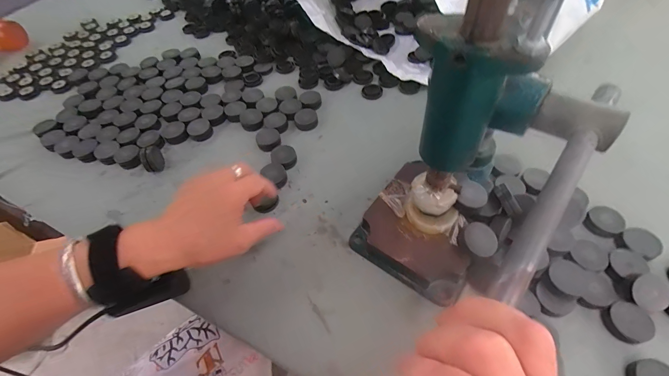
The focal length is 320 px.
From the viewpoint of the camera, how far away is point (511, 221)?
1.033 feet

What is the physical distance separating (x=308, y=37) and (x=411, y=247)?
0.454m

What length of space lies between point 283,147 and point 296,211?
10.0 cm

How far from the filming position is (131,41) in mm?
667

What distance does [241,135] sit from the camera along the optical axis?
18.54 inches

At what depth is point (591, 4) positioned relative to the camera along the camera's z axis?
1.713 feet

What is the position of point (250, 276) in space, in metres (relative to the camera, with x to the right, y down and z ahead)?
(-0.090, 0.095, 0.342)

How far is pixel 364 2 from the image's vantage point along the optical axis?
649 mm

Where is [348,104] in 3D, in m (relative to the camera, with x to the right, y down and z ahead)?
(0.023, -0.132, 0.507)

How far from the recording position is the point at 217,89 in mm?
546

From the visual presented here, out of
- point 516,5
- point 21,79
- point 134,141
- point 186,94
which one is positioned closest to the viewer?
point 516,5

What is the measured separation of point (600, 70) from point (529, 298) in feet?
1.391

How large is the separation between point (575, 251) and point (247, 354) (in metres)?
0.368

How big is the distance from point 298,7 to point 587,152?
23.25 inches

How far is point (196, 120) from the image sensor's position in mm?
484

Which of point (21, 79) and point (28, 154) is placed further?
point (21, 79)

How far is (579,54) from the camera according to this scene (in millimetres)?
512

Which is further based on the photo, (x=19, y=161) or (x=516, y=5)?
(x=19, y=161)

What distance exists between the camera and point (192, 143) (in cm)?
47.3

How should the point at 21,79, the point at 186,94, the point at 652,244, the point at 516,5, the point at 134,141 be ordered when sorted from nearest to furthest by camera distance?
the point at 516,5, the point at 652,244, the point at 134,141, the point at 186,94, the point at 21,79

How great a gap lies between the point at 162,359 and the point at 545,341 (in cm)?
39.2

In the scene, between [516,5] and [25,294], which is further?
[25,294]

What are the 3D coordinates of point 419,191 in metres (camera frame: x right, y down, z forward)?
(0.079, 0.003, 0.296)
